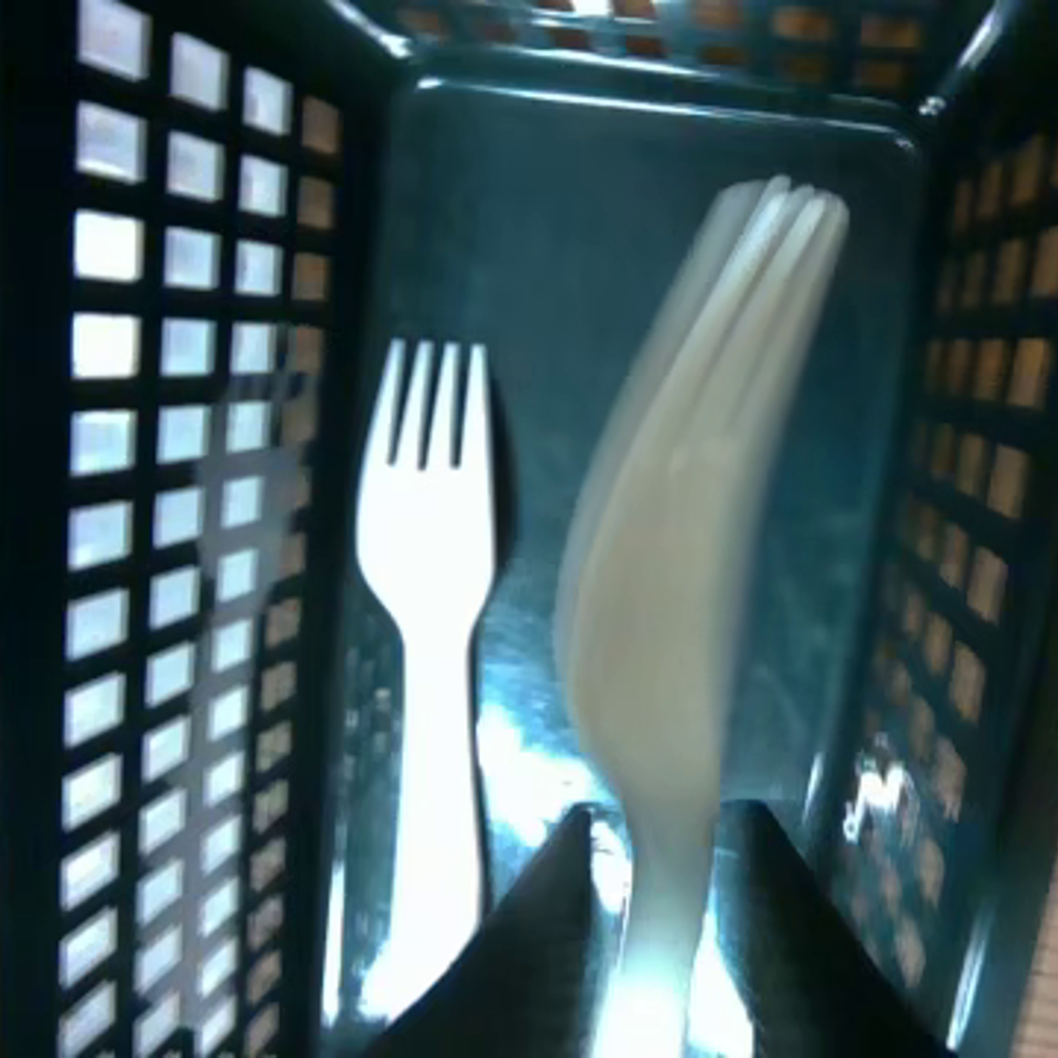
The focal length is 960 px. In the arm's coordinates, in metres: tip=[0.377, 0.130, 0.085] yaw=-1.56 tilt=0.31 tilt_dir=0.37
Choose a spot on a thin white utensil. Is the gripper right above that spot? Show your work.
Thin white utensil: at (427, 489)
Spot straight below the gripper: (718, 641)
Offset right in the picture: about -0.056 m
Offset up in the picture: about 0.029 m
Picture right, in the arm's axes = (cos(yaw), sin(yaw)) = (cos(-1.56), sin(-1.56)) = (0.011, -1.000)
Picture up, in the arm's axes = (-sin(yaw), cos(yaw)) = (1.000, 0.011)
Move = offset right * picture right + offset up * picture up = -0.056 * (0.011, -1.000) + 0.029 * (1.000, 0.011) = (0.028, 0.056) m
New position = tip + move = (0.377, 0.130) + (0.028, 0.056) = (0.405, 0.186) m
Length of the move = sqrt(0.028^2 + 0.056^2) = 0.063 m
Lined up (within 0.02 m)? 0.063 >= 0.02, so no
